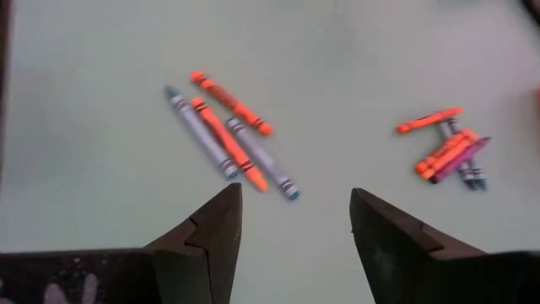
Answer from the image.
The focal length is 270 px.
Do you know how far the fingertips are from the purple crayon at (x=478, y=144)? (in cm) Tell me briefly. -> Around 27.2 cm, I'd say.
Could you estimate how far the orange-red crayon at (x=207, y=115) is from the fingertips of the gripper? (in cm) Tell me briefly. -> Around 13.1 cm to the orange-red crayon at (x=207, y=115).
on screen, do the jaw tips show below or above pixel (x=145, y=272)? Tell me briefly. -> In the shot, the jaw tips are above pixel (x=145, y=272).
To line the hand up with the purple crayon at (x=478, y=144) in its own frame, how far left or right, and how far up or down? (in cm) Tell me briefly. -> The gripper should go 20.5 cm right and 3.6 cm down.
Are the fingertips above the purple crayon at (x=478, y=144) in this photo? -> No.
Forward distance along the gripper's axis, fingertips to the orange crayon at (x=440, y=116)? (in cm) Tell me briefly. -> 19.1 cm in the pointing direction.
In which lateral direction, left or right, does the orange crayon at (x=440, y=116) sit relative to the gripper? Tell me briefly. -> I'm going with right.
